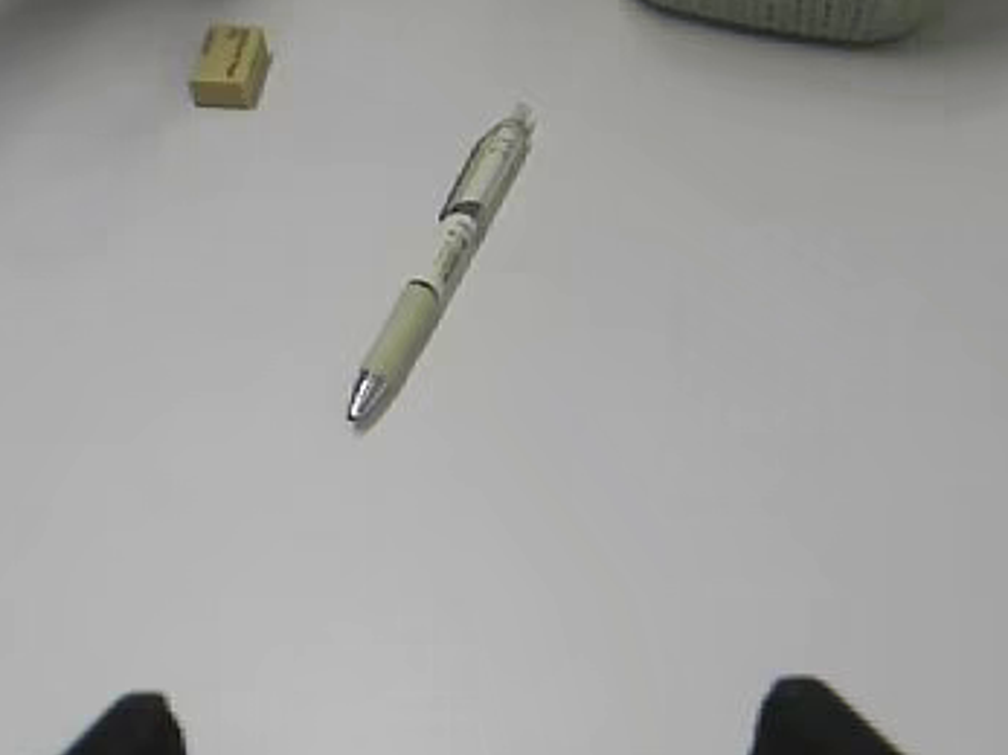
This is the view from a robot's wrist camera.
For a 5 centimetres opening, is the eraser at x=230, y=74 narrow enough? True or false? true
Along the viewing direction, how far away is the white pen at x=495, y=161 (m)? 0.478 metres
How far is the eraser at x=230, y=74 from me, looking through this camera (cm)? 50.2 centimetres
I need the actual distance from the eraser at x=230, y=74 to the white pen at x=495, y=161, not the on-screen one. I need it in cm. 10.2 centimetres
